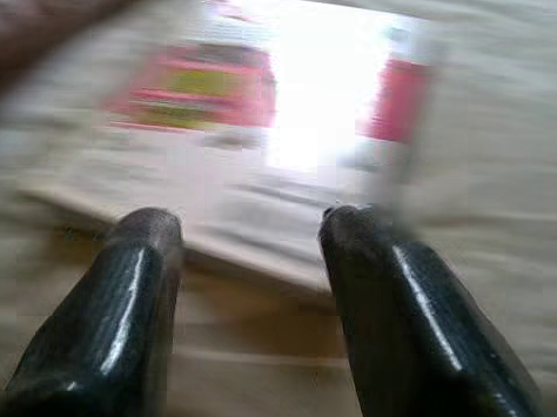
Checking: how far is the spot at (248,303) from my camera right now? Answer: I'd say 17.4 centimetres.
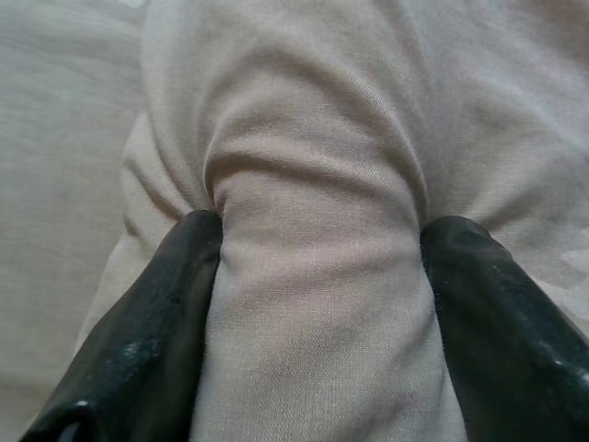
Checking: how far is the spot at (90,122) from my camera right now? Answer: I'd say 12.4 centimetres.
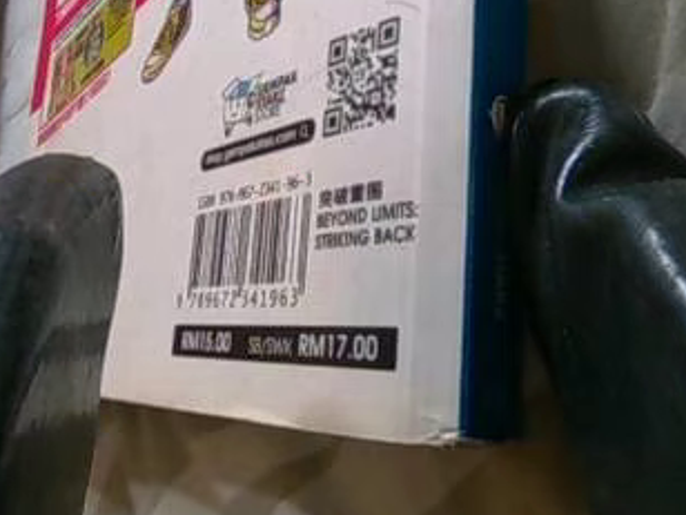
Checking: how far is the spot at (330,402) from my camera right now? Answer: I'd say 11.3 centimetres.
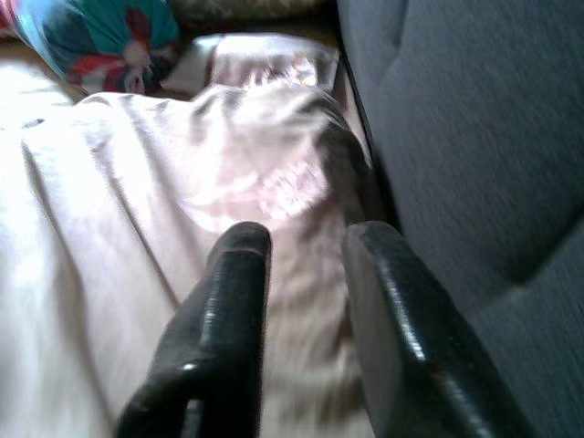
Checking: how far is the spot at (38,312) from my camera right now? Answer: I'd say 23.4 centimetres.
